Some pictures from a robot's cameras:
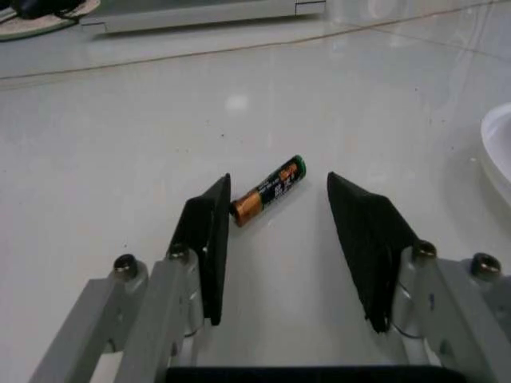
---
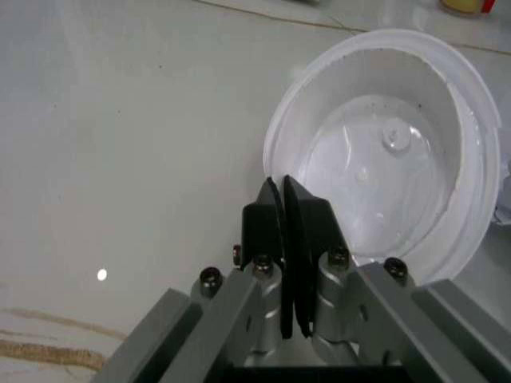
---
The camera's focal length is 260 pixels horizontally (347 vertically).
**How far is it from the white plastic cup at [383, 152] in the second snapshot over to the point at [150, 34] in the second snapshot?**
approx. 211 millimetres

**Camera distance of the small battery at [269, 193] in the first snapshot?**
approx. 140 millimetres

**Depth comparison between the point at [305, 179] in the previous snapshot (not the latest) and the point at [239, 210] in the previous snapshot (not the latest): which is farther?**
the point at [305, 179] in the previous snapshot (not the latest)

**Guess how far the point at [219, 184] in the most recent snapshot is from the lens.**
approx. 144 millimetres

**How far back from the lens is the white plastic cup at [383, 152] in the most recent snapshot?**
approx. 157 millimetres

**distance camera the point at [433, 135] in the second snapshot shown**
approx. 148 millimetres

